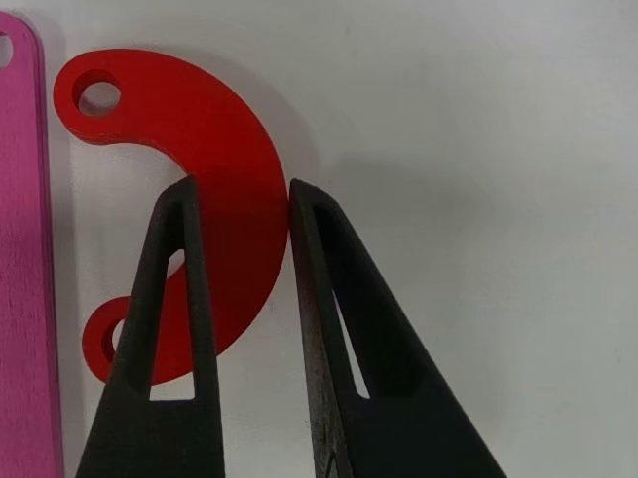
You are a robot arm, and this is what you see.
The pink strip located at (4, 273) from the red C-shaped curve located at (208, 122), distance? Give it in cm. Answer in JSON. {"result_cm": 5.6}
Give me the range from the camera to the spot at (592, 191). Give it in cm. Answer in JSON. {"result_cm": 15.4}
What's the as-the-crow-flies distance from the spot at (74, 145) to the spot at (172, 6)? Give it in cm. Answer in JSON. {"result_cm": 3.8}
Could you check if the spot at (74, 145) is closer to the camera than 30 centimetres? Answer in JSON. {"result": true}
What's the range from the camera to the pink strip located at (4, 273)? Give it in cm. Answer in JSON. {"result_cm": 12.7}
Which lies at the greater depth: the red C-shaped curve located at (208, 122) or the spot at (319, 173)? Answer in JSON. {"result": "spot at (319, 173)"}
